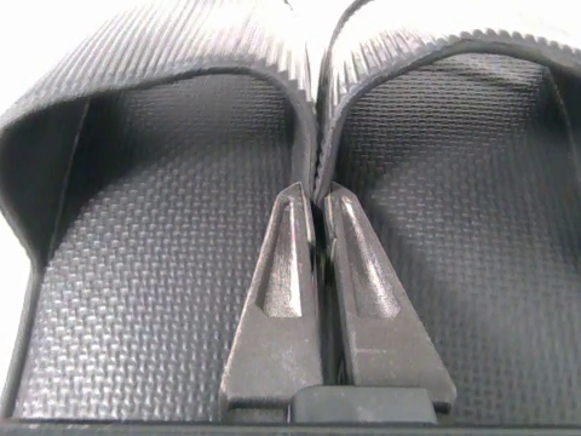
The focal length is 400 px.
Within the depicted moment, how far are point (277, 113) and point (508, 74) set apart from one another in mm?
92

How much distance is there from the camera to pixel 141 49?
0.361 ft

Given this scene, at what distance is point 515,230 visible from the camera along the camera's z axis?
133mm

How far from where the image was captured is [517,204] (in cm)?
13.6

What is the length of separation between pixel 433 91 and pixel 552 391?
0.353 feet

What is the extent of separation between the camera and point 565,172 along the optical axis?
5.54 inches

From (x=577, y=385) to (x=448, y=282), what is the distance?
0.046 m

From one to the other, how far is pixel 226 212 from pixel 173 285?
0.029 metres

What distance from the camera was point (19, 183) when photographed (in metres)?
0.119

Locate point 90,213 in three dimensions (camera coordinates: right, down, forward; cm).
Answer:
(-6.7, -0.1, 13.1)

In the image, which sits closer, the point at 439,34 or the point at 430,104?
the point at 439,34

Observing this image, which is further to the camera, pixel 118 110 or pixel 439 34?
pixel 118 110

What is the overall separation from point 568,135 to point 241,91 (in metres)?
0.122

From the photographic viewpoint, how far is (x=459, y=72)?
0.508 feet

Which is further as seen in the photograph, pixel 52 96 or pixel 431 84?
pixel 431 84

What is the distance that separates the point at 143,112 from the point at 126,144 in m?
0.015

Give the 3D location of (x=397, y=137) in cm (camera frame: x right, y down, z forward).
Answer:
(3.9, -2.9, 14.4)

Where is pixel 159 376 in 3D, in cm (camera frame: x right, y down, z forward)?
(-3.7, 4.4, 11.1)

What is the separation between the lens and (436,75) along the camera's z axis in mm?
155

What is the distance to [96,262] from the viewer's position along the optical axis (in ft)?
0.408

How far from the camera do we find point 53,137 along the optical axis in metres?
0.131
